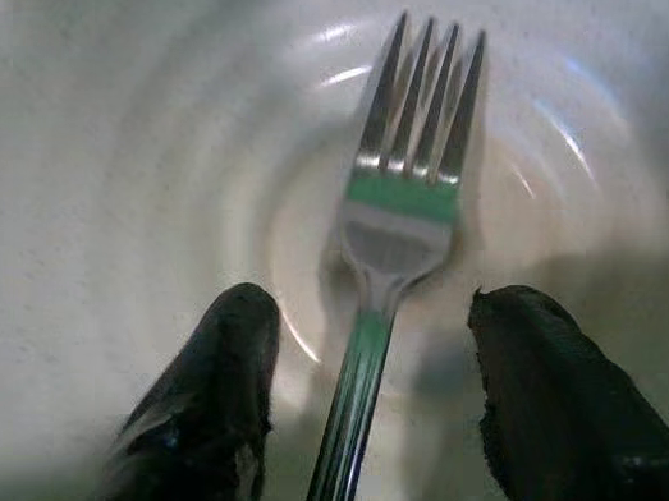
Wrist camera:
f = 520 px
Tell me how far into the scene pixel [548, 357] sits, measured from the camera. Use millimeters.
Pixel [548, 357] sits about 73mm away.
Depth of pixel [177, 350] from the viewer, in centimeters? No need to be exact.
11cm or so.
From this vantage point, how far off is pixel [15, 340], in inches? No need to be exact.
Roughly 4in from the viewpoint.
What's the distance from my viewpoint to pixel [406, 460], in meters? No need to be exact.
It's about 0.11m away.
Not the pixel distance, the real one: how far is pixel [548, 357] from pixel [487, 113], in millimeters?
Roughly 67mm.
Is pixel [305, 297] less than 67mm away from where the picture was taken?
No
